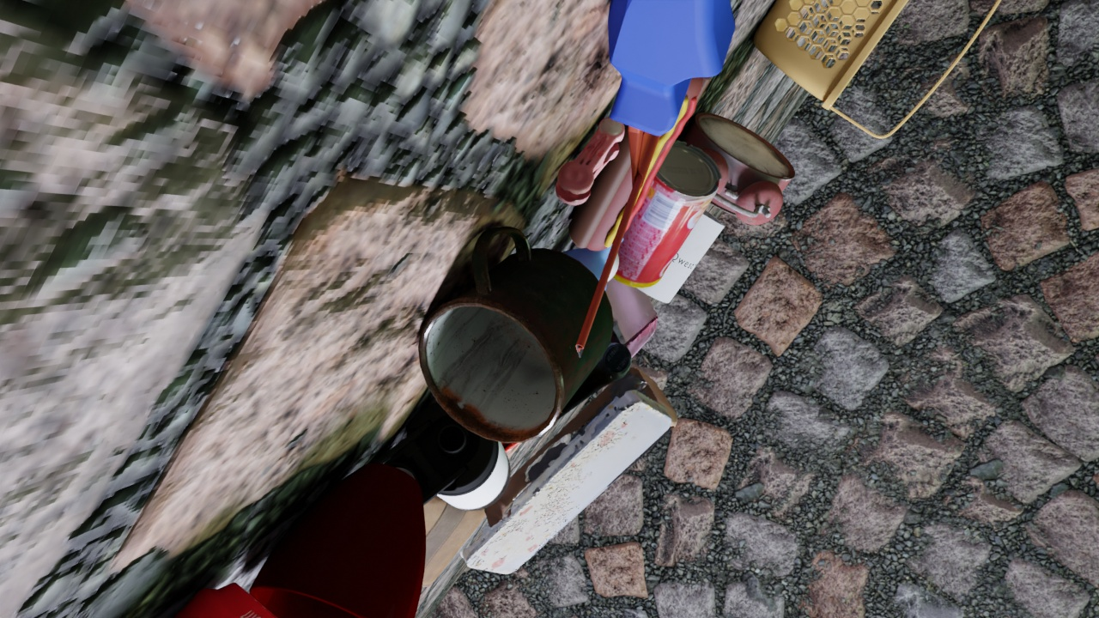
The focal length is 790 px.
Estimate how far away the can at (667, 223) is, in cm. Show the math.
Edge pixels: (704, 151), (628, 285)
Physical span: about 13.5 cm
Span in the image = sqrt((704 - 628)^2 + (285 - 151)^2) = 154 px
Distance from the camera = focal length * physical span / span in the image = 790 * 13.5 / 154 = 69.3 cm
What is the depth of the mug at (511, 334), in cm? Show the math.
Edge pixels: (434, 398), (592, 273)
Physical span: about 11.0 cm
Span in the image = sqrt((592 - 434)^2 + (398 - 273)^2) = 201 px
Distance from the camera = focal length * physical span / span in the image = 790 * 11.0 / 201 = 43.2 cm
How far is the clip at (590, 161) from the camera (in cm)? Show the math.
Edge pixels: (616, 121), (562, 201)
Physical span: about 5.6 cm
Span in the image = sqrt((616 - 562)^2 + (201 - 121)^2) = 97 px
Distance from the camera = focal length * physical span / span in the image = 790 * 5.6 / 97 = 45.6 cm
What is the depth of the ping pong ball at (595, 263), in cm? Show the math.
Edge pixels: (566, 251), (618, 269)
Physical span: about 4.4 cm
Span in the image = sqrt((618 - 566)^2 + (269 - 251)^2) = 55 px
Distance from the camera = focal length * physical span / span in the image = 790 * 4.4 / 55 = 63.2 cm
